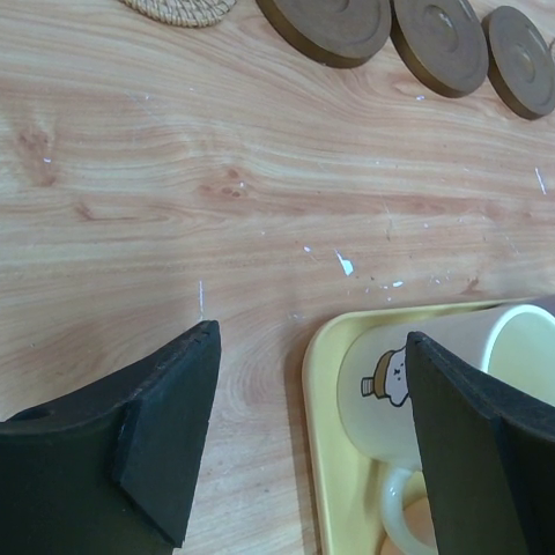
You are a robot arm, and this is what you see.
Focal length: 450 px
**Question:** Tell me whether the jaws would still fall short of the bare dark brown coaster seen at (338,34) once pushed 20 inches along their axis. Answer yes or no.
**Answer:** No

**Question:** lateral offset of the bare dark brown coaster seen at (338,34) from the gripper fingers in inches?
**Answer:** 0.5 inches right or so.

